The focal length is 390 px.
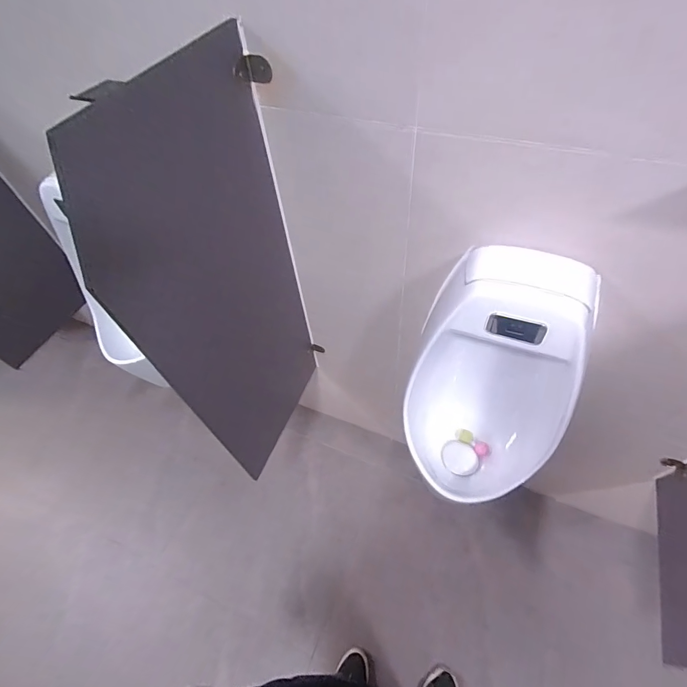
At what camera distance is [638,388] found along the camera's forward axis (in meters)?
0.787

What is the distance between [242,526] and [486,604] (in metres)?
0.898

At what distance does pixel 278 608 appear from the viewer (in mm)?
1275

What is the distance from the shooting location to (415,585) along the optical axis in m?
1.302

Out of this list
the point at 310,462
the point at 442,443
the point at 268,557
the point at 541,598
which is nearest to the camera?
the point at 442,443

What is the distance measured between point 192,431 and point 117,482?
34.4 cm

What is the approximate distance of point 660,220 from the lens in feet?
1.732

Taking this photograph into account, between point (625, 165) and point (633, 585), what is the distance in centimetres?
134.8

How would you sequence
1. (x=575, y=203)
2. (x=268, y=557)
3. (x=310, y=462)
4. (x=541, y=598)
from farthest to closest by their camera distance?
(x=310, y=462)
(x=268, y=557)
(x=541, y=598)
(x=575, y=203)

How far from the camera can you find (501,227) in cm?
64.5

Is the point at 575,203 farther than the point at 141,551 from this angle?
No

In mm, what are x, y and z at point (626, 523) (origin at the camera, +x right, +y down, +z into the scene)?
(926, 586, 1272)

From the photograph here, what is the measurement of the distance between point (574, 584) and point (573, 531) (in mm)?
159

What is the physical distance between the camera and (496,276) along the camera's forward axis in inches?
24.35

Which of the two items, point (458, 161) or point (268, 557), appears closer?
point (458, 161)

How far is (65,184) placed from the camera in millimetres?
413

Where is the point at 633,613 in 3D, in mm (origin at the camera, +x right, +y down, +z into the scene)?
(899, 835, 1216)

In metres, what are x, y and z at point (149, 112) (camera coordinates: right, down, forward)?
(-0.246, -0.293, 0.485)

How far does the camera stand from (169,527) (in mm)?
1541

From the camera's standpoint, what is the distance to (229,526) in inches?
60.25

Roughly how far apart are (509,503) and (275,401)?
34.53 inches

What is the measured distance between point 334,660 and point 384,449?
66.1 centimetres

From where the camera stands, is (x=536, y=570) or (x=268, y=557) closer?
(x=536, y=570)
